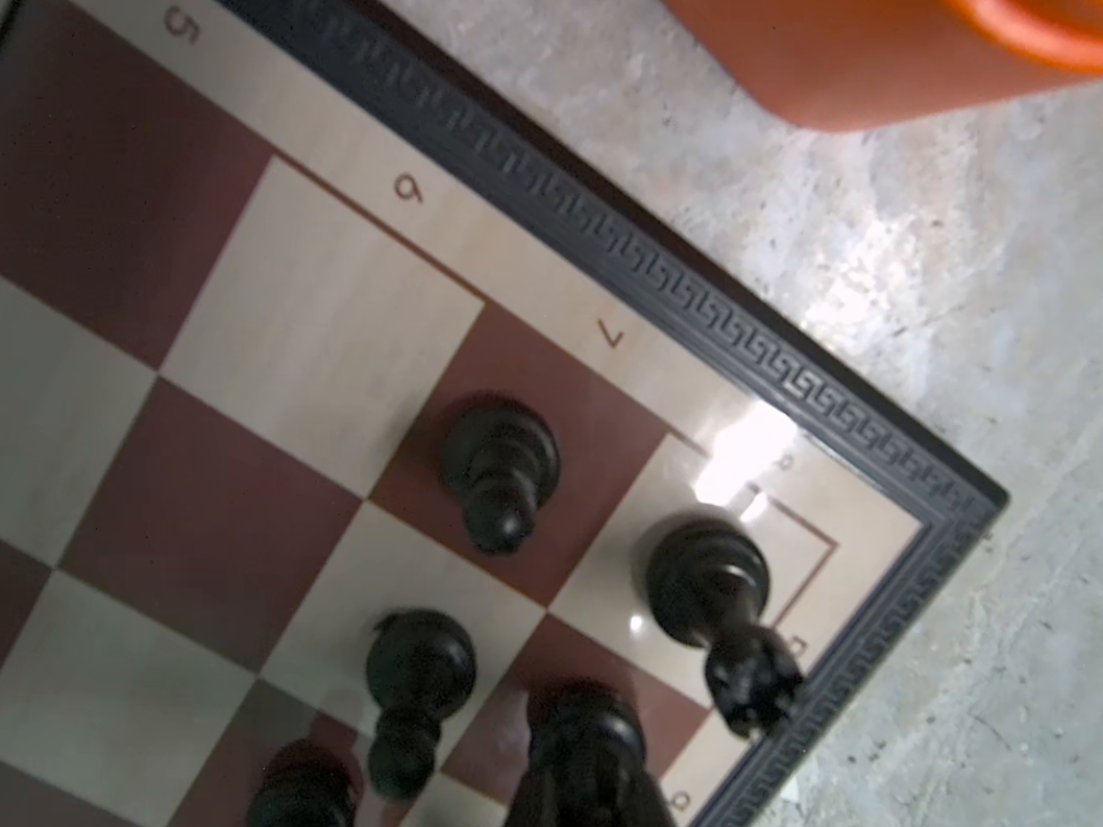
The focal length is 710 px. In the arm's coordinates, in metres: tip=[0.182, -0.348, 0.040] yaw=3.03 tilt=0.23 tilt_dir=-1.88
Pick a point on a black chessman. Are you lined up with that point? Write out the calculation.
Black chessman: pixel (709, 569)
Where the gripper would land: (574, 807)
Gap right in the image ≈ 0.018 m
Gap up in the image ≈ 0.027 m
Image right, in the arm's axes = (cos(yaw), sin(yaw)) = (cos(3.03), sin(3.03)) = (-0.994, 0.111)
Image up, in the arm's axes = (-sin(yaw), cos(yaw)) = (-0.111, -0.994)
Move = gap right × image right + gap up × image up = 0.018 × (-0.994, 0.111) + 0.027 × (-0.111, -0.994) = (-0.021, -0.025) m
Target = tip + move = (0.182, -0.348) + (-0.021, -0.025) = (0.161, -0.373) m
Distance to move = √((-0.021)² + (-0.025)²) = 0.033 m
Lined up (within 0.02 m)? 0.033 ≥ 0.02, so no
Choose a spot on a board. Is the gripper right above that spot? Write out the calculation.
Board: pixel (76, 243)
Where the gripper would land: (574, 807)
Gap right in the image ≈ -0.062 m
Gap up in the image ≈ 0.069 m
Image right, in the arm's axes = (cos(yaw), sin(yaw)) = (cos(3.03), sin(3.03)) = (-0.994, 0.111)
Image up, in the arm's axes = (-sin(yaw), cos(yaw)) = (-0.111, -0.994)
Move = gap right × image right + gap up × image up = -0.062 × (-0.994, 0.111) + 0.069 × (-0.111, -0.994) = (0.054, -0.075) m
Target = tip + move = (0.182, -0.348) + (0.054, -0.075) = (0.236, -0.423) m
Distance to move = √(0.054² + (-0.075)²) = 0.092 m
Lined up (within 0.02 m)? 0.092 ≥ 0.02, so no
